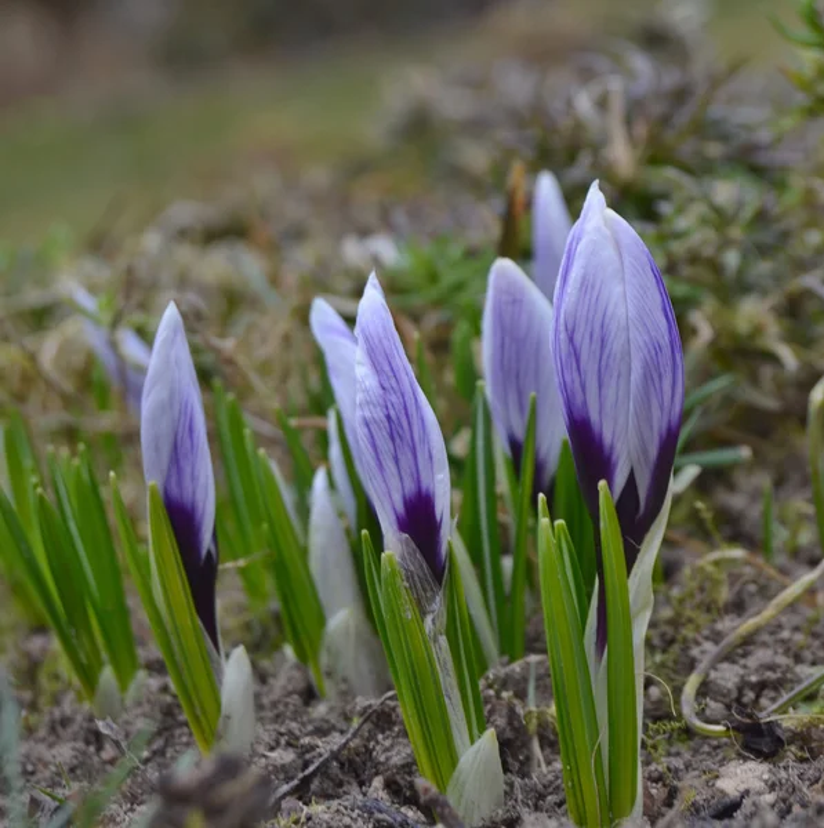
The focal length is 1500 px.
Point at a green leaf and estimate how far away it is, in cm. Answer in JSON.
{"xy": [620, 663], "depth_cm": 17.0}
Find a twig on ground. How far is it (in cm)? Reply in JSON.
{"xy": [326, 756], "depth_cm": 18.9}
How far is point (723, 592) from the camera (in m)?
0.222
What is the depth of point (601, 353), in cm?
16.7
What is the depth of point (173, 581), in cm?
19.2
